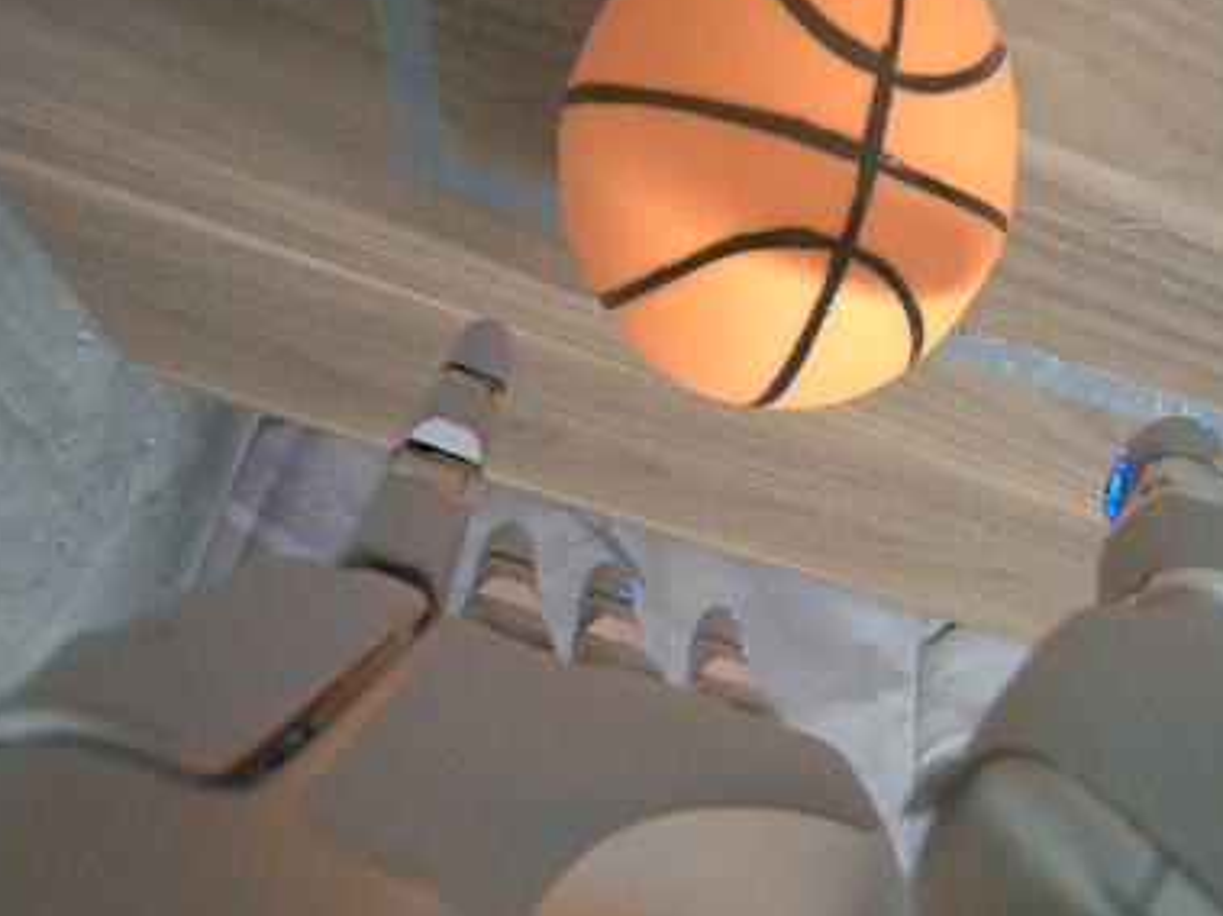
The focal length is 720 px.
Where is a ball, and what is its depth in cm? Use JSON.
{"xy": [788, 143], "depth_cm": 14.0}
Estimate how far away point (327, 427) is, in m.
0.486
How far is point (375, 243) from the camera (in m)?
0.328
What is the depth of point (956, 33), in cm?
14.2
